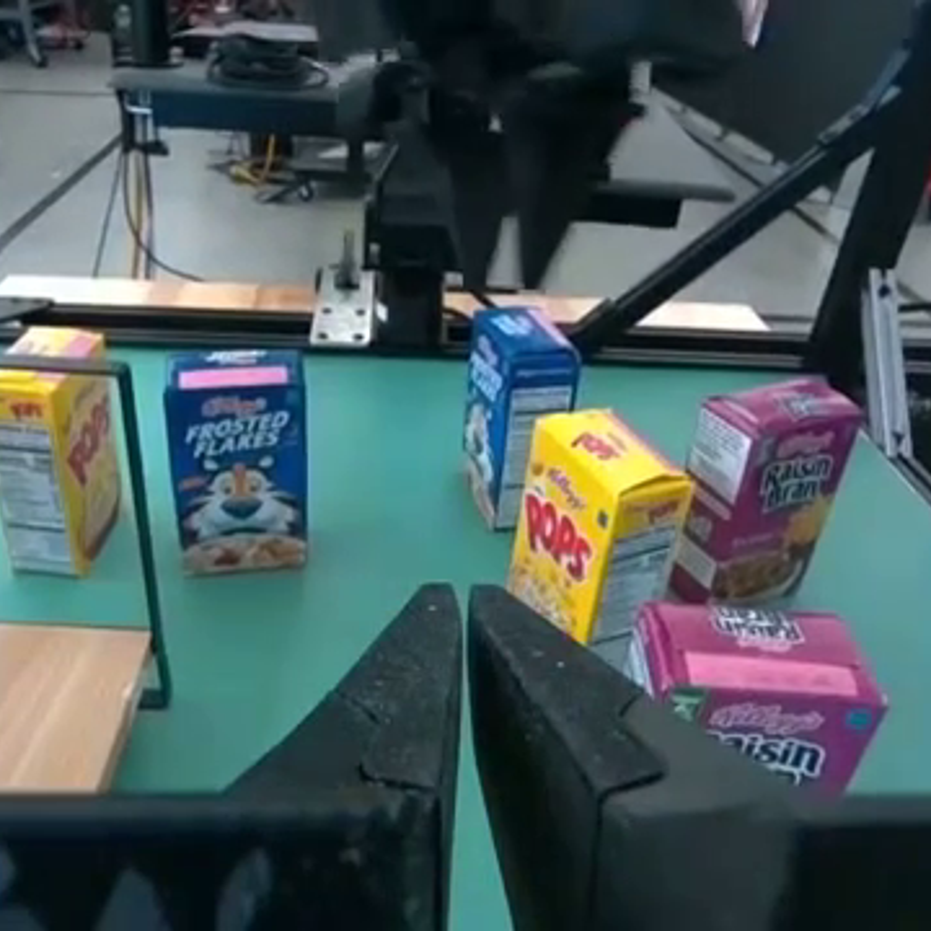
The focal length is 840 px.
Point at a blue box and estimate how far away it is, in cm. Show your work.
Location: (526, 363)
Edges: (508, 530), (529, 308)
Span in the image = sqrt((529 - 508)^2 + (530 - 308)^2) = 223 px
Real span: about 13.6 cm
Distance from the camera = focal length * real span / span in the image = 840 * 13.6 / 223 = 51.2 cm
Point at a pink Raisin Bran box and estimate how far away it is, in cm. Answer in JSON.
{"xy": [756, 673], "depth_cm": 26.9}
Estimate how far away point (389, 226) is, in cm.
63.9
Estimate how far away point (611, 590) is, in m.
0.384
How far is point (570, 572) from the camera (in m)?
0.397
